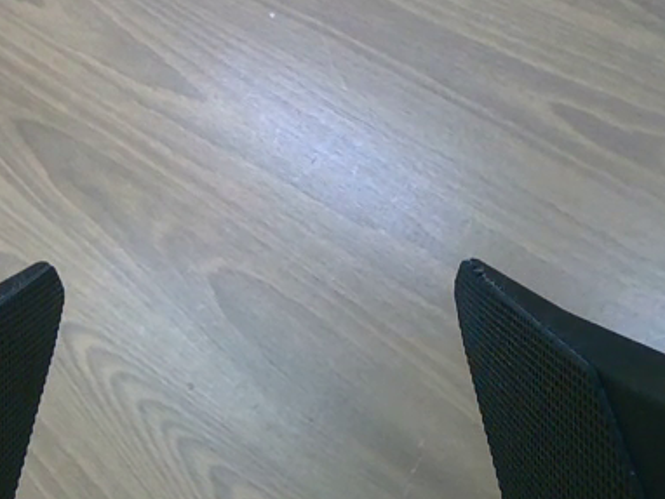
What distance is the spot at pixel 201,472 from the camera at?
12.1 inches.
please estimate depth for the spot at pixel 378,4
12.2 inches.
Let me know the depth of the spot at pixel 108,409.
12.8 inches.
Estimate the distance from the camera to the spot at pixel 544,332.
4.1 inches.
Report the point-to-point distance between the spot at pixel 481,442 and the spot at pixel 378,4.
7.6 inches.
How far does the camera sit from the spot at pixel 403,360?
11.2 inches.
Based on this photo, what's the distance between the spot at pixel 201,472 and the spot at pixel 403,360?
4.1 inches.
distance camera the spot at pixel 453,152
11.4 inches.
